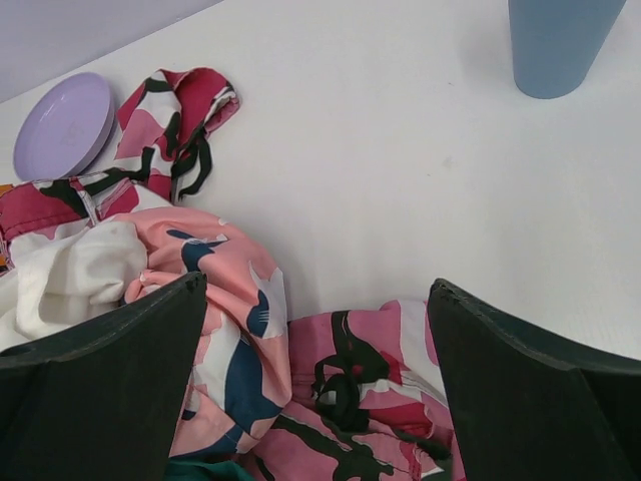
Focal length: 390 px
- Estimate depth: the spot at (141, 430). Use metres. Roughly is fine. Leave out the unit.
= 0.10
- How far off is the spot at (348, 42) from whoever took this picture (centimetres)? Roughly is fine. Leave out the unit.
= 46
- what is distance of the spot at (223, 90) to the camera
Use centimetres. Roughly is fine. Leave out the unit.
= 48
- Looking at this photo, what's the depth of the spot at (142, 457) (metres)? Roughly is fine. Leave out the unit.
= 0.10
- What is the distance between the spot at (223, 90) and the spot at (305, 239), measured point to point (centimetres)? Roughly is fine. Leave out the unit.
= 23
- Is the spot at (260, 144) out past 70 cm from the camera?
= No.
